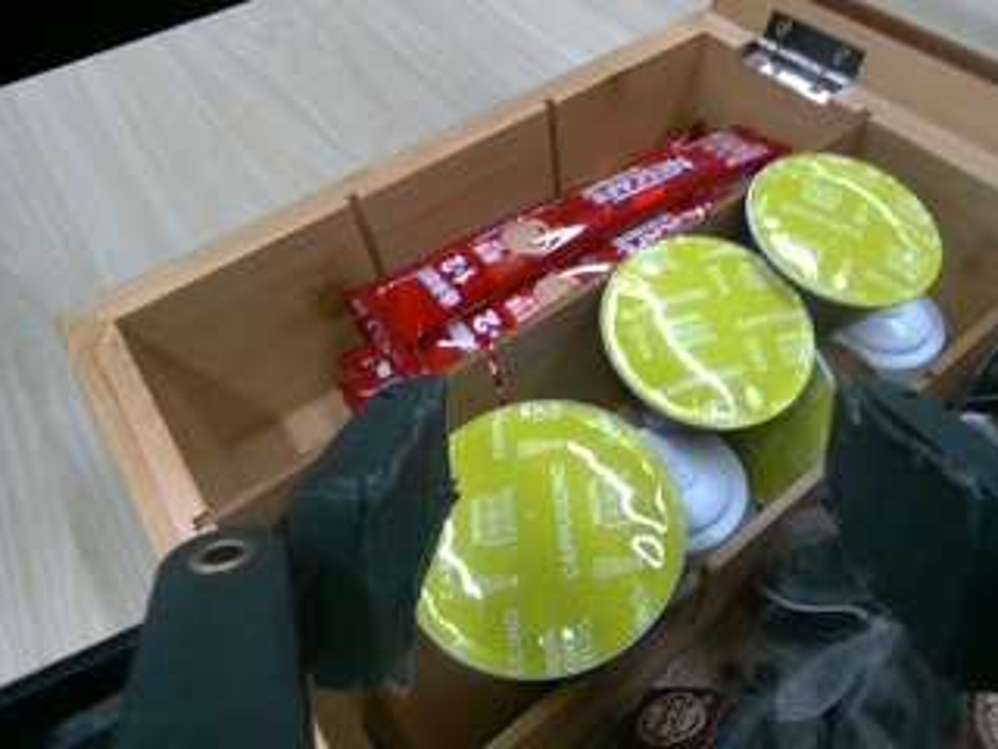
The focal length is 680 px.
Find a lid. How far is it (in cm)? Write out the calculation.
Location: (553, 569)
Endpoints: (532, 679), (585, 406)
Apparent span = sqrt((585 - 532)^2 + (679 - 406)^2) = 278 px
Physical span: about 5.2 cm
Distance = focal length * physical span / apparent span = 680 * 5.2 / 278 = 12.7 cm
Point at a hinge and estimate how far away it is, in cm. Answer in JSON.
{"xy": [796, 54], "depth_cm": 22.6}
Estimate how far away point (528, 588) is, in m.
0.117
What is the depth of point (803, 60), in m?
0.224
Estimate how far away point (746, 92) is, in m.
0.235
